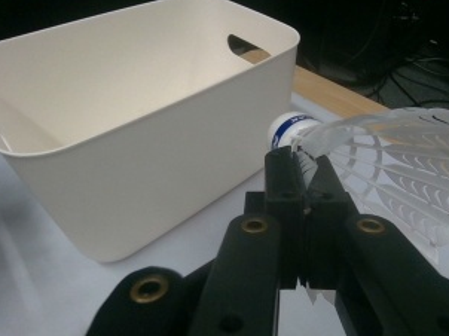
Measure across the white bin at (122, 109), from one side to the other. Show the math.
True size ≈ 22.3 cm
Edges: (96, 16), (213, 199)
Size in the image = √((213 − 96)² + (199 − 16)²) = 217 px
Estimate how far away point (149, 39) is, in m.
0.378
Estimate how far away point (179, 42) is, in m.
0.405
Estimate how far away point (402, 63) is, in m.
1.822
